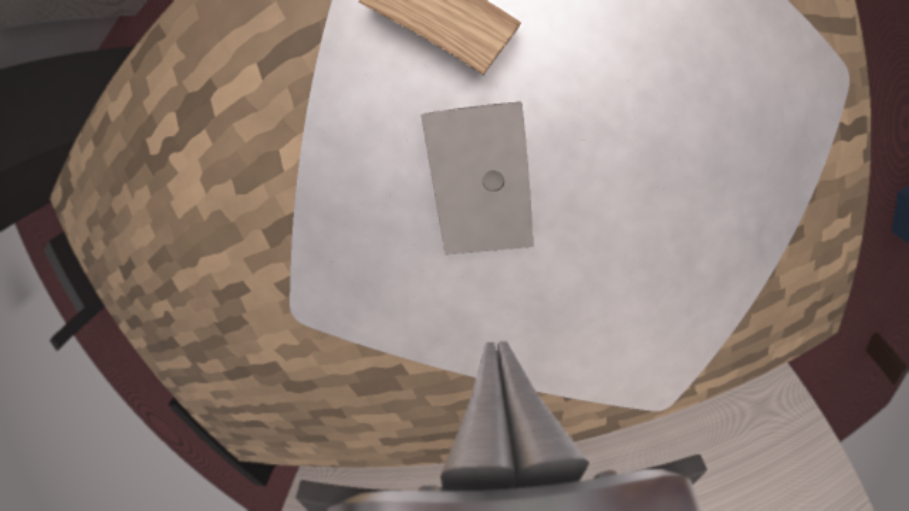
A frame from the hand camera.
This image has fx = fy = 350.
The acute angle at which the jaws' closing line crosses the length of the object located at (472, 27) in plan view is 36 deg.
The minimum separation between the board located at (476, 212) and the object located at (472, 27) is 2.0 centimeters.
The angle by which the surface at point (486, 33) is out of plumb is 90 deg.
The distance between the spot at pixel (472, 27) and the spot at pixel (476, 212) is 12.2 centimeters.
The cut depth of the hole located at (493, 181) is 0.5 centimeters.
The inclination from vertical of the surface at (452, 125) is 90 deg.
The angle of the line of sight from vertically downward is 28 deg.
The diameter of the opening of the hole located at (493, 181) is 1.5 centimeters.
